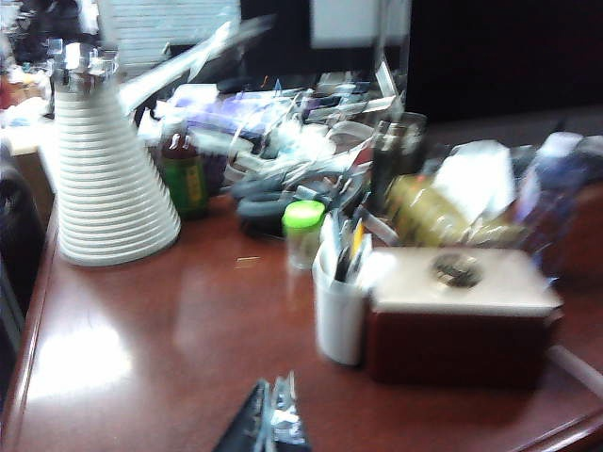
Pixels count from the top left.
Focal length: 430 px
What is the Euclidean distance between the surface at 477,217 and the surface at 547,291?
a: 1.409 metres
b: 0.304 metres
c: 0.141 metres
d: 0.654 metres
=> c
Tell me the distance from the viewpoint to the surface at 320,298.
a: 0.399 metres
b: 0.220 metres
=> a
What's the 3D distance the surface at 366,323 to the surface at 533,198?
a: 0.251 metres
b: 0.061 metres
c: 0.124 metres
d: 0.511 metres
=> a
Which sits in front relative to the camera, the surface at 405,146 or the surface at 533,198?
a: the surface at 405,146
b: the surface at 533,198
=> b
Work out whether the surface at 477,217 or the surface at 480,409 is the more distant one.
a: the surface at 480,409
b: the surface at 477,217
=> b
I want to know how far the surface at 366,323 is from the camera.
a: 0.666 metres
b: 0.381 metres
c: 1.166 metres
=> b
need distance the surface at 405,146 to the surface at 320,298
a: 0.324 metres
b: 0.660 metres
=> a
